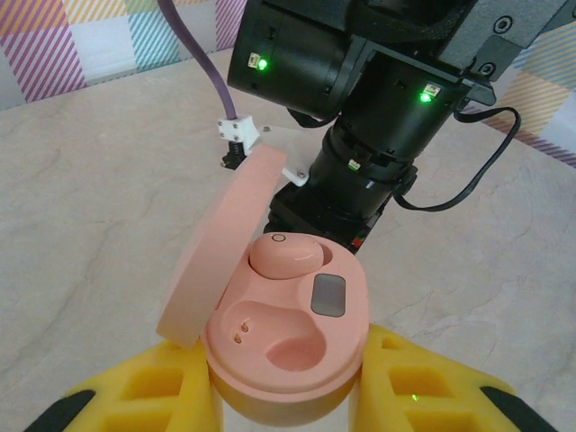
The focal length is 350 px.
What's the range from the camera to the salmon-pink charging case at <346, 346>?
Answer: The salmon-pink charging case at <346, 346> has a depth from the camera of 75 mm.
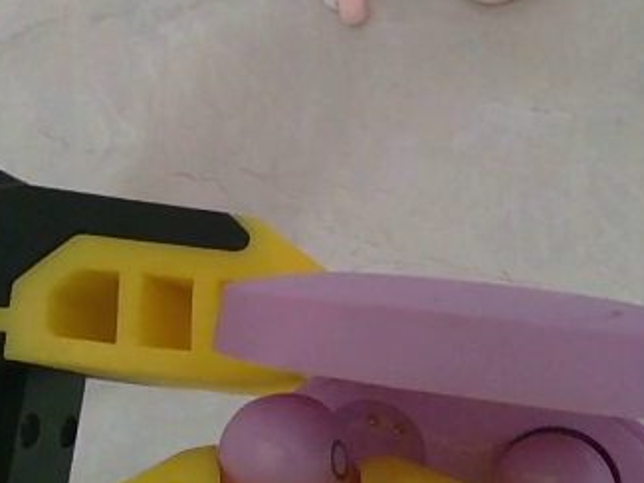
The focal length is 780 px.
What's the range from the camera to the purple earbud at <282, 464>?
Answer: The purple earbud at <282, 464> has a depth from the camera of 83 mm.
